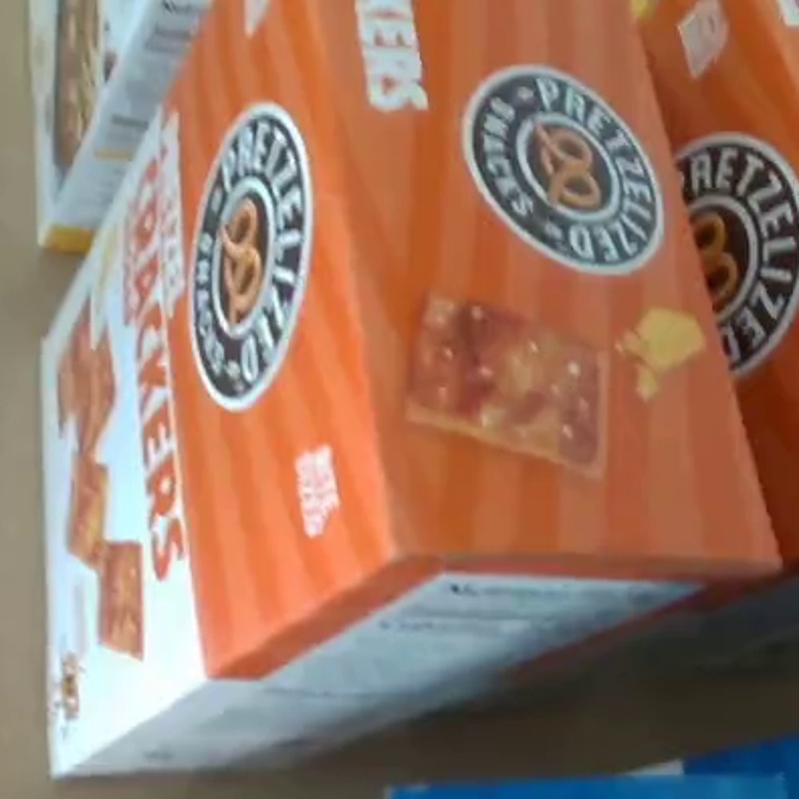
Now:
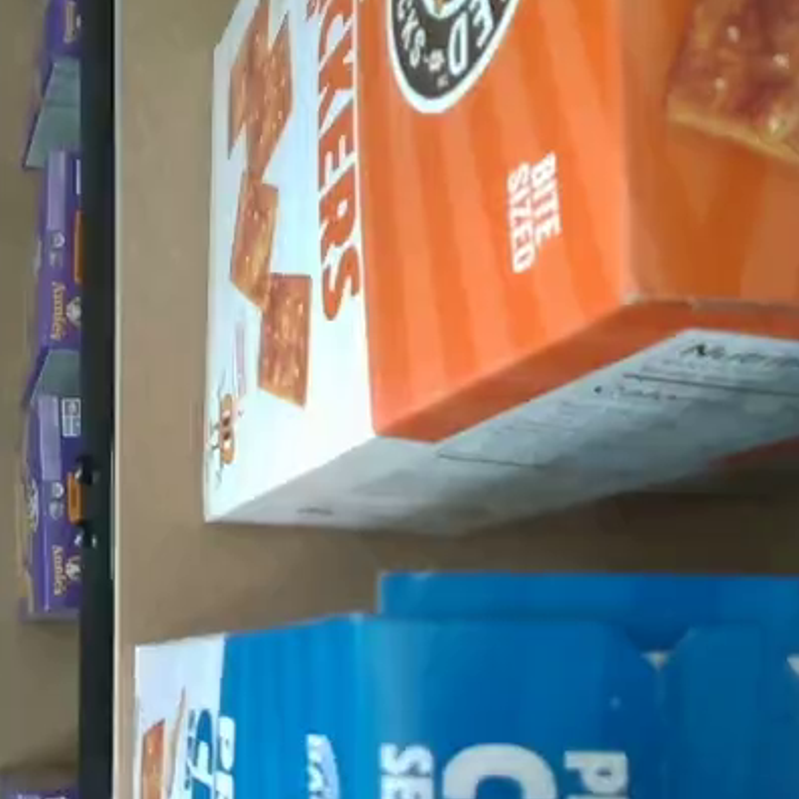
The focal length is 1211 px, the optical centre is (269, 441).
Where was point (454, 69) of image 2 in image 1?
[248, 377]
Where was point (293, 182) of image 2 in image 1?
[121, 462]
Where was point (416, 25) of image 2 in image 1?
[215, 341]
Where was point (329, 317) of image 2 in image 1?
[160, 578]
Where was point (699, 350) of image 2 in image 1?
[454, 589]
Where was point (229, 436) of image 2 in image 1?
[73, 693]
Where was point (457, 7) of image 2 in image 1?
[246, 329]
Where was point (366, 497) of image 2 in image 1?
[204, 738]
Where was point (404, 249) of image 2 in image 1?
[220, 518]
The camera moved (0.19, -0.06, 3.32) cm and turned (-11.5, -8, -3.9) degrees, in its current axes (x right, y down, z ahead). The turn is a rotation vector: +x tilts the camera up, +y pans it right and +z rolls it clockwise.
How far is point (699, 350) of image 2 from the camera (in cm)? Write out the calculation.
In image 1: (454, 589)
Lens distortion: small
With the camera's turn undone = (454, 589) rotated by (11.5, 8, 3.9) degrees = (628, 364)
Shift in x = 628 - 699 = -71 px
Pixels from centre = 628 - 269 = 359 px
Depth = (focal length · move right - pixels from centre · move ahead) / shift = (1211 · 0.19 - 359 · 3.32) / (-71) = (230.09 - 1191.88) / (-71) = -961.79 / (-71) = 13.5 cm
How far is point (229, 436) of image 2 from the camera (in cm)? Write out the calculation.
In image 1: (73, 693)
Lens distortion: small
With the camera's turn undone = (73, 693) rotated by (11.5, 8, 3.9) degrees = (238, 437)
Shift in x = 238 - 229 = 9 px, too small to triangulate
Depth ≈ 29.6 cm
